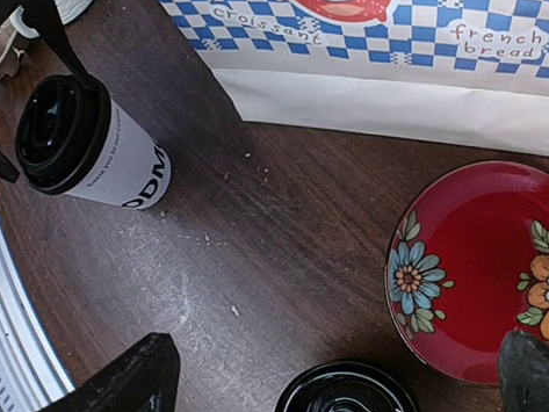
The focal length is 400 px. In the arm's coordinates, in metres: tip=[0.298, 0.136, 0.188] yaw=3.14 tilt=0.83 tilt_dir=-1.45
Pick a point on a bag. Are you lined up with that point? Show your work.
Bag: at (495, 15)
Spot straight below the gripper: (374, 331)
Error right in the image ≈ 0.072 m
Error up in the image ≈ 0.135 m
Image right, in the arm's axes = (cos(yaw), sin(yaw)) = (cos(3.14), sin(3.14)) = (-1.000, 0.002)
Image up, in the arm's axes = (-sin(yaw), cos(yaw)) = (-0.002, -1.000)
Move = error right · image right + error up · image up = 0.072 · (-1.000, 0.002) + 0.135 · (-0.002, -1.000) = (-0.072, -0.135) m
New position = tip + move = (0.298, 0.136) + (-0.072, -0.135) = (0.226, 0.001) m
Length of the move = √((-0.072)² + (-0.135)²) = 0.153 m
Lined up (within 0.02 m)? 0.153 ≥ 0.02, so no
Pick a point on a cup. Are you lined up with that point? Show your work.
Cup: at (82, 149)
Spot straight below the gripper: (374, 331)
Error right in the image ≈ -0.169 m
Error up in the image ≈ 0.103 m
Image right, in the arm's axes = (cos(yaw), sin(yaw)) = (cos(3.14), sin(3.14)) = (-1.000, 0.002)
Image up, in the arm's axes = (-sin(yaw), cos(yaw)) = (-0.002, -1.000)
Move = error right · image right + error up · image up = -0.169 · (-1.000, 0.002) + 0.103 · (-0.002, -1.000) = (0.169, -0.103) m
New position = tip + move = (0.298, 0.136) + (0.169, -0.103) = (0.467, 0.033) m
Length of the move = √(0.169² + (-0.103)²) = 0.198 m
Lined up (within 0.02 m)? 0.198 ≥ 0.02, so no
